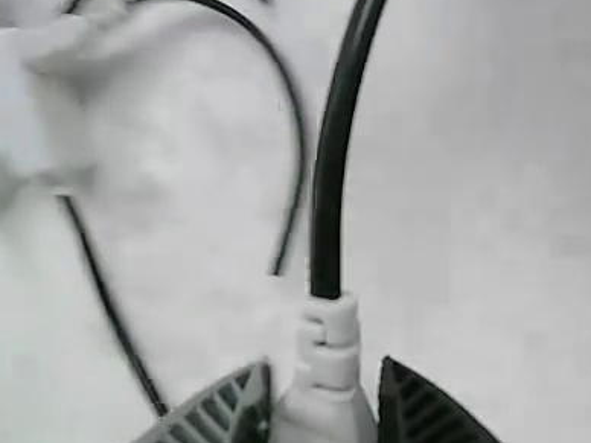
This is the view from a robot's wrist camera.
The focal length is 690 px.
The straight-line distance between the surface at 549,390 and the plug at 325,440 is 3.9 inches.
The 3D distance between the surface at 93,227 and the surface at 11,162 comes to 1.4 inches.
The camera sees the surface at 11,162 at a depth of 9.4 inches.
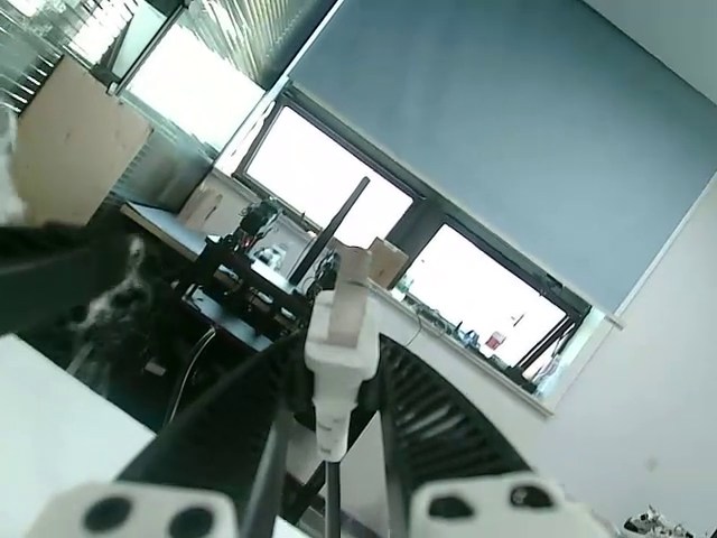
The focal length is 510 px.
The straight-line distance between the plug at 338,334 and the surface at 517,360 is 88.0 inches.
The 3D distance between the surface at 369,89 and the surface at 103,167 comes to 45.5 inches.
The camera sees the surface at 95,420 at a depth of 17.9 inches.
